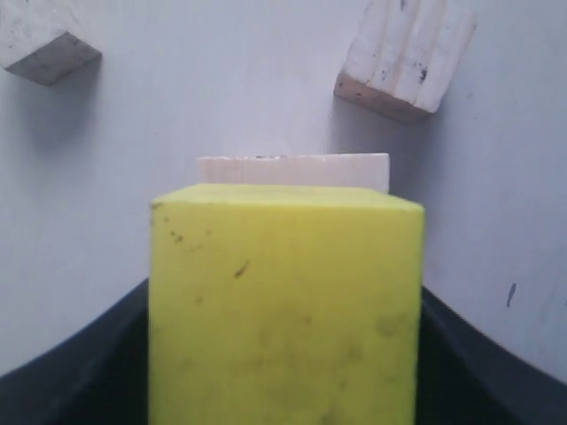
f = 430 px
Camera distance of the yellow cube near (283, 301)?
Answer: 87 mm, roughly.
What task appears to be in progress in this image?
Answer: A block appears to be in the process of being stacked on or placed near another block.
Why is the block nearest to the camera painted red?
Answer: It is yellow, not red.
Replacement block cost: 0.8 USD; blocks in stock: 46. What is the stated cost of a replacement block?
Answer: The stated cost of a replacement block is 0.8 USD.
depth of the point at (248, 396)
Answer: Looks like 86 mm.
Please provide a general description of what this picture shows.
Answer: A yellow block is seen close to the camera above a pale block, with two other pale blocks lying on a light, marked surface.
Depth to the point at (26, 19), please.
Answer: The depth is 222 mm.
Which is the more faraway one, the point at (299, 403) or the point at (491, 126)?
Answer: The point at (491, 126) is deeper.
